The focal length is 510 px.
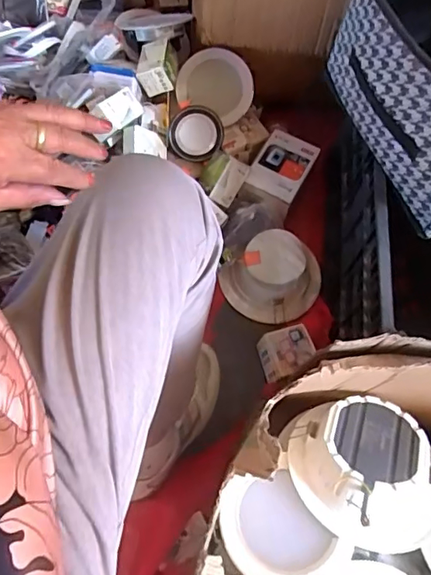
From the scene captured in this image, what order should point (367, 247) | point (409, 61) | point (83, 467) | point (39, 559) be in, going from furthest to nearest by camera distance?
point (367, 247) > point (409, 61) > point (83, 467) > point (39, 559)

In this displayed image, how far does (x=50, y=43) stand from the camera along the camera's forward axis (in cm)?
84.6

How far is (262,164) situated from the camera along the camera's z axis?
88.1 cm

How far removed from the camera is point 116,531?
1.296 ft

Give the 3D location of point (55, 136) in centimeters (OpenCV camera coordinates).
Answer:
(-11.5, -10.8, 34.6)

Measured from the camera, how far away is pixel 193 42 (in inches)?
32.75

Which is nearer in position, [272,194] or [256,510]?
[256,510]

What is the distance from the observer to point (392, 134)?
580 mm

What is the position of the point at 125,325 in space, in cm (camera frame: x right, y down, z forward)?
(-7.1, 2.8, 40.3)

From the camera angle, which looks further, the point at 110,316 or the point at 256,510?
the point at 256,510

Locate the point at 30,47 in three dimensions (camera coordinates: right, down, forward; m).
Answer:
(-0.334, -0.432, 0.849)

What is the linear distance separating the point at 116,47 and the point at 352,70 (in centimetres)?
43.8

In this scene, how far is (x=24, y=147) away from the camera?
0.329 meters

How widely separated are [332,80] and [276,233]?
0.251 metres

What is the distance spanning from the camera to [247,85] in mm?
881

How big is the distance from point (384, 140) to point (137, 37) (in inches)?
18.75

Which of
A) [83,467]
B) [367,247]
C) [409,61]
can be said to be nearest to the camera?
[83,467]

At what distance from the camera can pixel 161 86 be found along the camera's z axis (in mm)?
811

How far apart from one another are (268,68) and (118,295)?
1.949 ft

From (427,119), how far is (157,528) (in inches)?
22.93

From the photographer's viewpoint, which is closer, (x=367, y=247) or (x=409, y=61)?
(x=409, y=61)

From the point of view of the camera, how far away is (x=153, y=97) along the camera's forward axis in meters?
0.818

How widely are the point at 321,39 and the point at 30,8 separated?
0.561 metres
